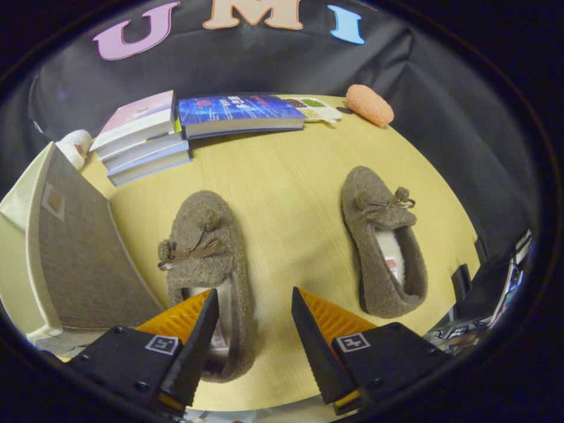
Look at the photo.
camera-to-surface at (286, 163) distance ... 328 mm
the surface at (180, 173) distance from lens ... 294 mm
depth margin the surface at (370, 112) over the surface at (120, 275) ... 323 mm
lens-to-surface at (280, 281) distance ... 203 mm
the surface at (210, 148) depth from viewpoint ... 340 mm
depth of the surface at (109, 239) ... 167 mm
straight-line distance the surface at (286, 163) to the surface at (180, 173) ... 187 mm
